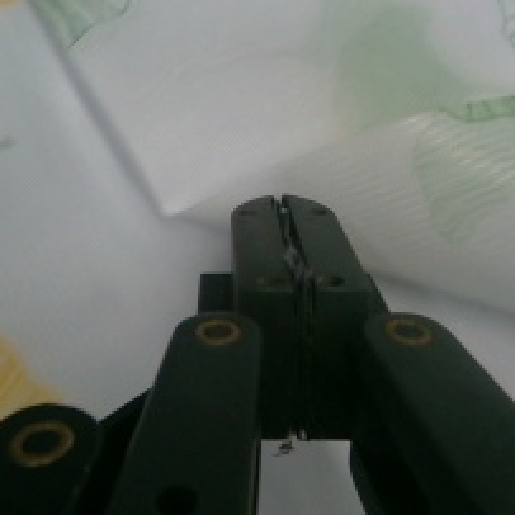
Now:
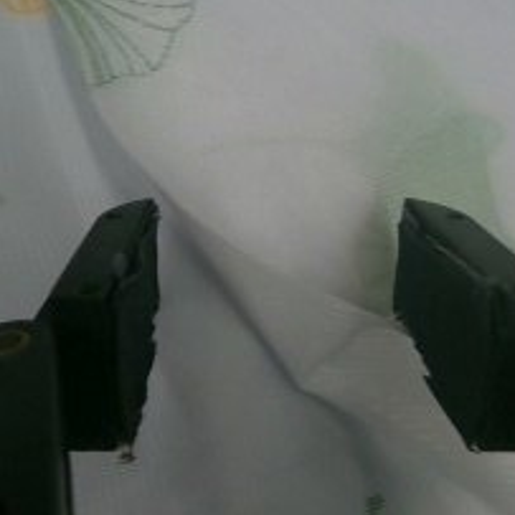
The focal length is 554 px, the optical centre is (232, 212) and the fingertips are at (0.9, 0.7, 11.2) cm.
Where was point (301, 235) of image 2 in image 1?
[280, 125]
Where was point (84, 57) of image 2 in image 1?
[59, 26]
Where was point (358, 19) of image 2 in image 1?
out of view
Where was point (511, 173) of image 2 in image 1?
[448, 39]
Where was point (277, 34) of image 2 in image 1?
out of view
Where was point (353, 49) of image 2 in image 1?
out of view
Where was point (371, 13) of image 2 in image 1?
out of view
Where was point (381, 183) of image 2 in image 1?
[339, 72]
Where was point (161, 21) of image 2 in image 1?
out of view
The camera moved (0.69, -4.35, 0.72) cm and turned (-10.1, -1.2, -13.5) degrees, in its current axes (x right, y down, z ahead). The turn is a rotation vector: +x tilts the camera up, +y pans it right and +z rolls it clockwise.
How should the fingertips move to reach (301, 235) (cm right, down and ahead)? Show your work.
Match in image 1: (280, 125)
Lens distortion: small
With the camera's turn undone = (280, 125) rotated by (10.1, 1.2, 13.5) degrees = (326, 38)
Parallax in y = 38 - 235 = -197 px
Pixels from centre = 38 - 212 = -174 px
Depth = (focal length · move down - pixels from centre · move ahead) / parallax = (554 · (-4.35) - (-174) · 0.72) / (-197) = (-2409.9 - (-125.28)) / (-197) = -2284.62 / (-197) = 11.6 cm
Right of the camera = (x - centre x) · depth / focal length = (301 - 232) · 11.6 / 554 = 1.4 cm
Down from the camera = (y - centre y) · depth / focal length = (235 - 212) · 11.6 / 554 = 0.5 cm
From the fingertips = (right, down, depth) - fingertips = (1.4, 0.5, 11.6) - (0.9, 0.7, 11.2) = (0.5, -0.2, 0.4) cm
Is that point where the fingertips would close? yes
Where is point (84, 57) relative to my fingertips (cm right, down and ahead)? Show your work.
Match in image 1: (59, 26)
Lens distortion: small
With the camera's turn undone = (59, 26) rotated by (10.1, 1.2, 13.5) degrees = (121, -127)
Parallax in y = -127 - 57 = -184 px
Pixels from centre = -127 - 212 = -339 px
Depth = (focal length · move down - pixels from centre · move ahead) / parallax = (554 · (-4.35) - (-339) · 0.72) / (-184) = (-2409.9 - (-244.08)) / (-184) = -2165.82 / (-184) = 11.8 cm
Right of the camera = (x - centre x) · depth / focal length = (84 - 232) · 11.8 / 554 = -3.2 cm
Down from the camera = (y - centre y) · depth / focal length = (57 - 212) · 11.8 / 554 = -3.3 cm
From the fingertips = (right, down, depth) - fingertips = (-3.2, -3.3, 11.8) - (0.9, 0.7, 11.2) = (-4.1, -4.0, 0.6) cm
Is that point where the fingertips would close? no
